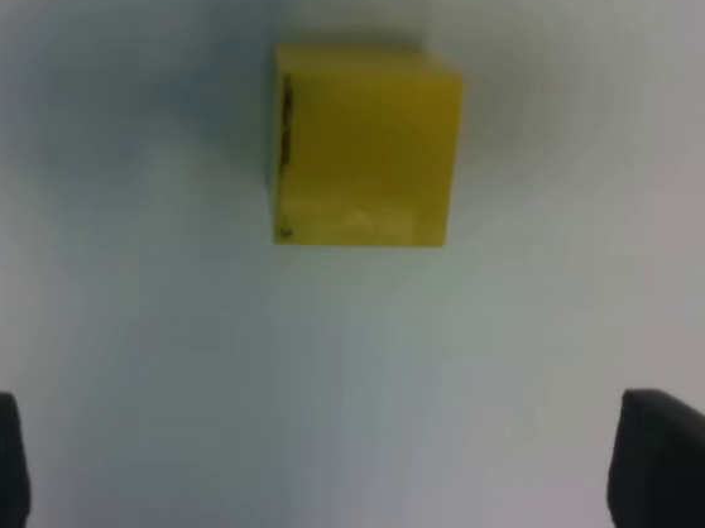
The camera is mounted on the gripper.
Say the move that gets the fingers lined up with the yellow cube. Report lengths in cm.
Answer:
0.9 cm right / 2.8 cm up
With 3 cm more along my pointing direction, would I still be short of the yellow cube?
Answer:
yes
